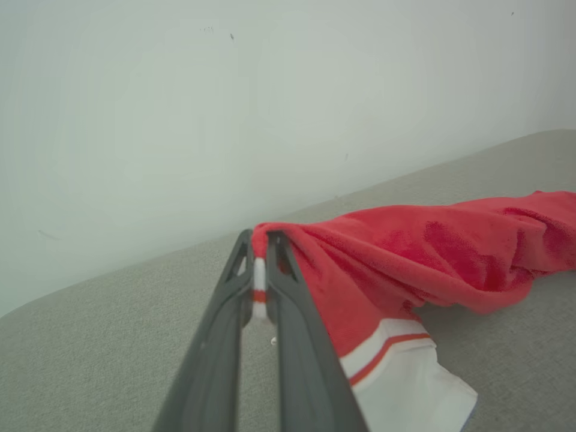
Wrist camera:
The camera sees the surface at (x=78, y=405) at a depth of 0.213 m.
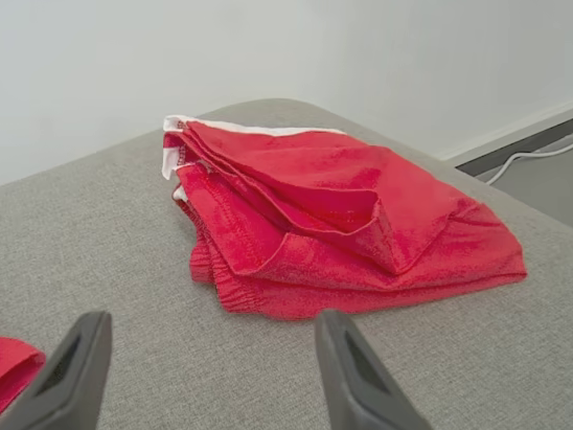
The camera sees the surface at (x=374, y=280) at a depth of 0.247 m.
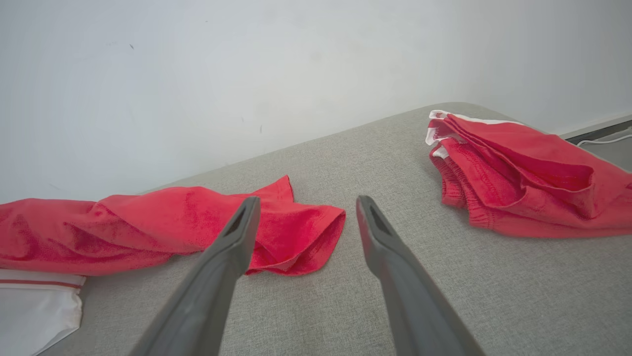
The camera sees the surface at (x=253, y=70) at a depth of 0.513 m.
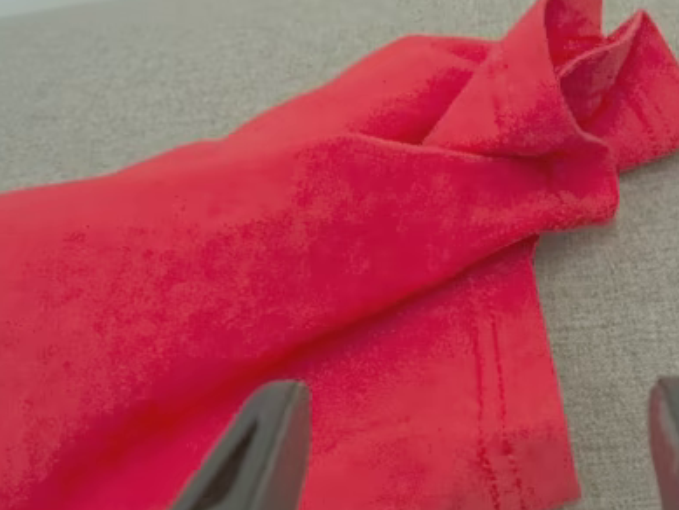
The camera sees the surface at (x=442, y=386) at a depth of 0.185 m.
